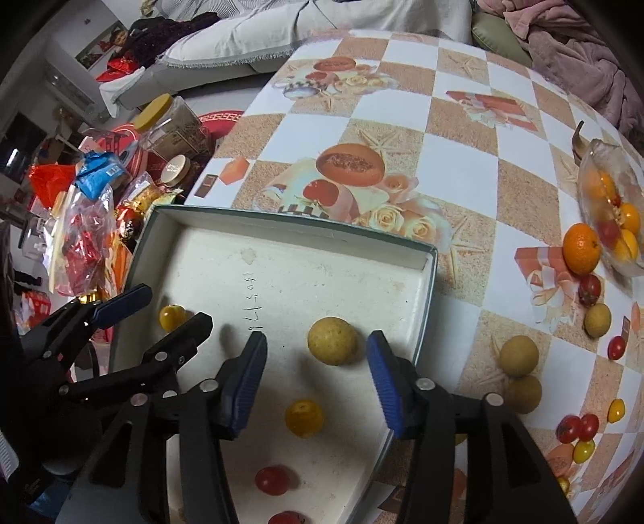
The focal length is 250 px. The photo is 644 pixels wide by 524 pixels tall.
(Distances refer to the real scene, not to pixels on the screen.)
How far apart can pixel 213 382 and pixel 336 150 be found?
0.179 m

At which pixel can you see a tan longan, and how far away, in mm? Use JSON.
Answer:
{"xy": [332, 341], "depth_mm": 118}

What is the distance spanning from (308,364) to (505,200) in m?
0.179

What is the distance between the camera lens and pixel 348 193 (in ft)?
0.548

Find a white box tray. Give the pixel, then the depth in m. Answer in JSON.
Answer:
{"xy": [282, 228], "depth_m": 0.146}

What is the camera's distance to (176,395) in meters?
0.075

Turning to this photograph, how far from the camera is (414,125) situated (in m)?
0.169

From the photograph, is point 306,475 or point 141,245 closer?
point 306,475

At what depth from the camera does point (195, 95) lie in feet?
4.190

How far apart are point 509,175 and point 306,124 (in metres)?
0.180

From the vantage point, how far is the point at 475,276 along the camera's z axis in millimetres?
132

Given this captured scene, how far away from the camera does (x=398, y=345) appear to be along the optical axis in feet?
0.433

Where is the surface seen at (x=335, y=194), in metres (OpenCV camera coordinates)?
(0.014, -0.057, 0.169)

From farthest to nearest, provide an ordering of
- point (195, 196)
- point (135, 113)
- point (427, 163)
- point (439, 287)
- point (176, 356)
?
point (135, 113) > point (195, 196) > point (427, 163) > point (439, 287) > point (176, 356)

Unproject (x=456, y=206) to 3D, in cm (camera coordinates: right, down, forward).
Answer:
(9.6, -4.7, 14.5)

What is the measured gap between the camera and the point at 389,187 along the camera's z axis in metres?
0.161

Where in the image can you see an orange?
(581,249)

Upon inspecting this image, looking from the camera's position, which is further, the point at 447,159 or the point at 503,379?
the point at 447,159

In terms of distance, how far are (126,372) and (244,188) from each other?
0.161 metres

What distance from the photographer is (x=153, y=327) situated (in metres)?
0.176
